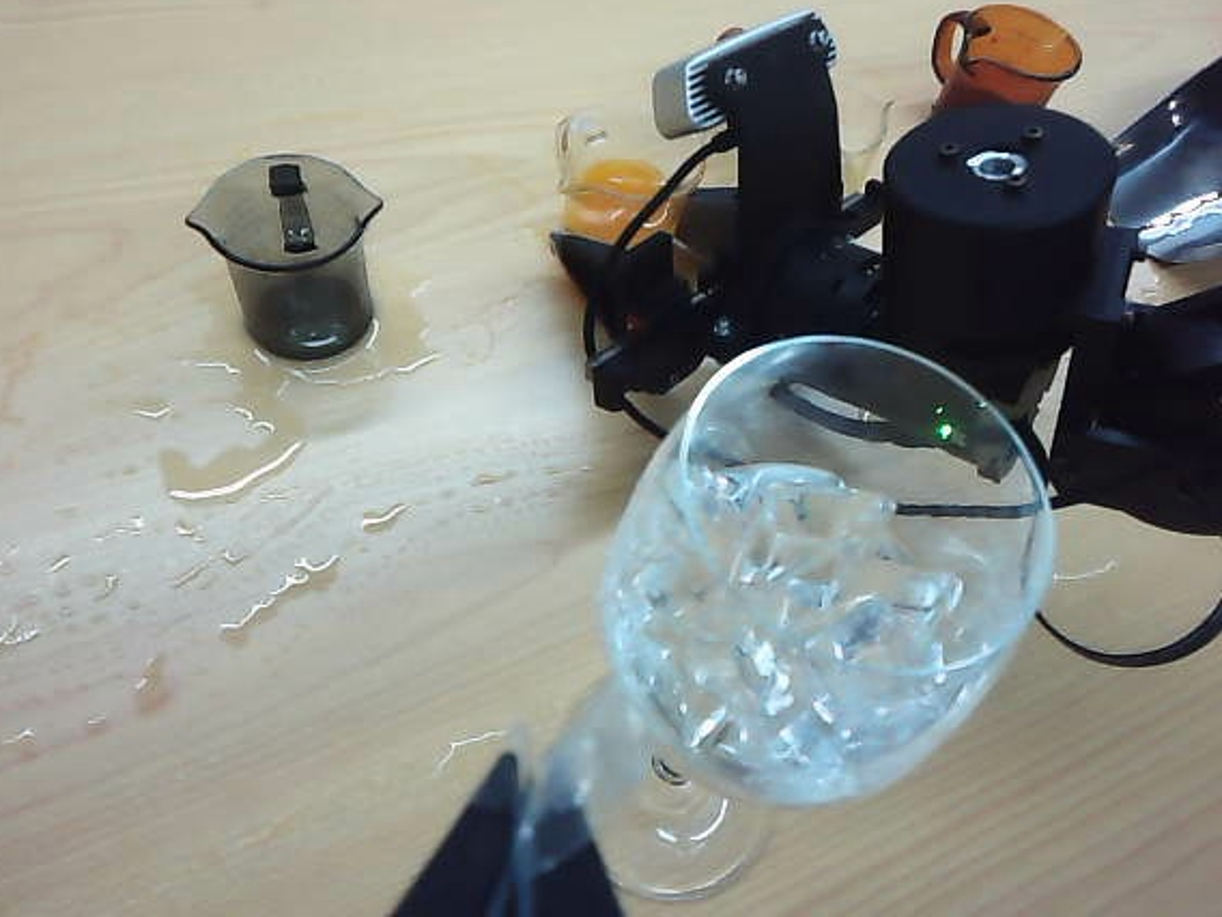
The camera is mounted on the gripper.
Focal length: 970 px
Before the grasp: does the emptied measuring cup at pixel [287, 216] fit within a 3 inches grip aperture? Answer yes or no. Yes
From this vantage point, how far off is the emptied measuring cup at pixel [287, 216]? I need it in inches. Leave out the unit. 15.3
